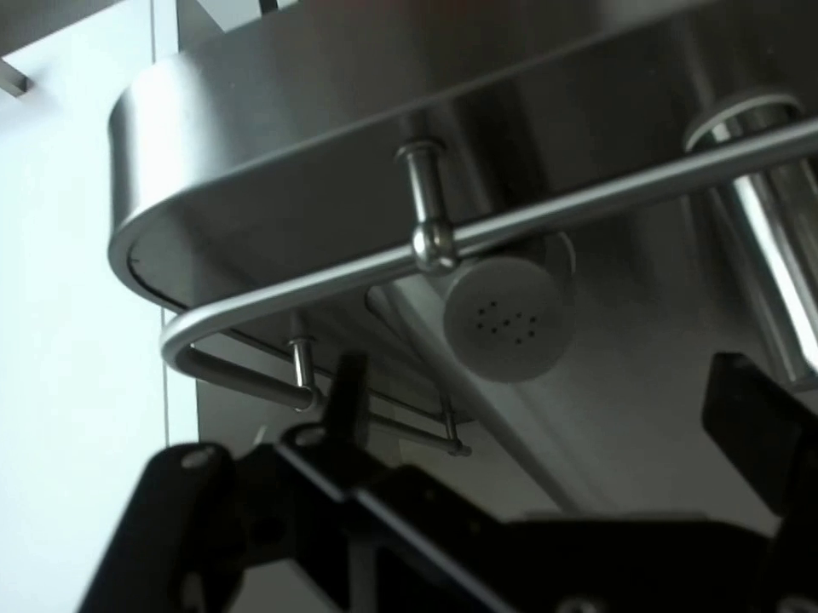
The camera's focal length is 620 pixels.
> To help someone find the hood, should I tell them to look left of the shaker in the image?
yes
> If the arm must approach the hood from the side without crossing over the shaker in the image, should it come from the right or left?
left
